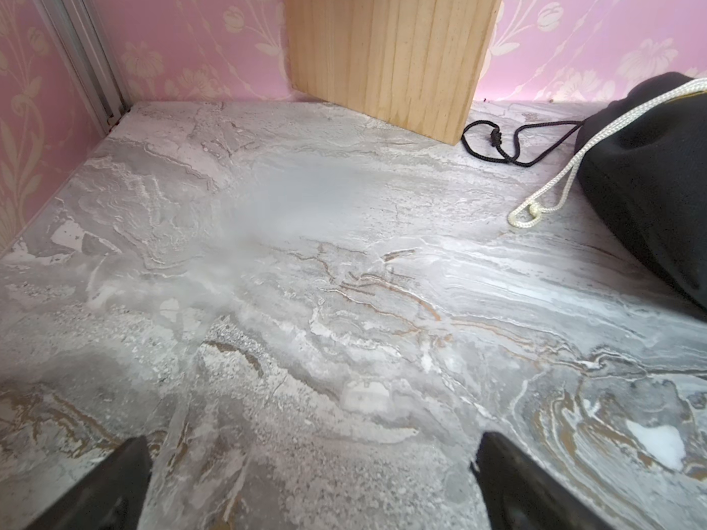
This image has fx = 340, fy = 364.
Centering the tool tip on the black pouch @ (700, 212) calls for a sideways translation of 17 centimetres to the right.
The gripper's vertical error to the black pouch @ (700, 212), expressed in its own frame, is 4 centimetres up.
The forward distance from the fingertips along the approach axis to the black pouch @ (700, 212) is 8 centimetres.
